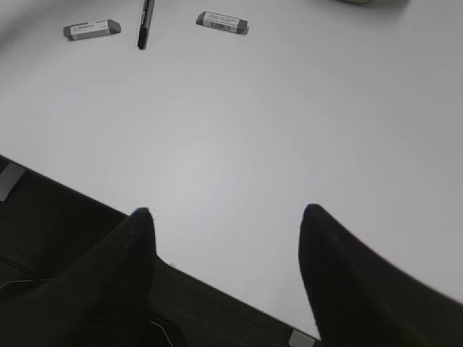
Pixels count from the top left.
Would pushing the pen located at (147, 24) toward the gripper mean moving it leftward in the camera's view?
no
If I add a logo on one half, which half makes it overlap the pen located at (147, 24), right or left?
left
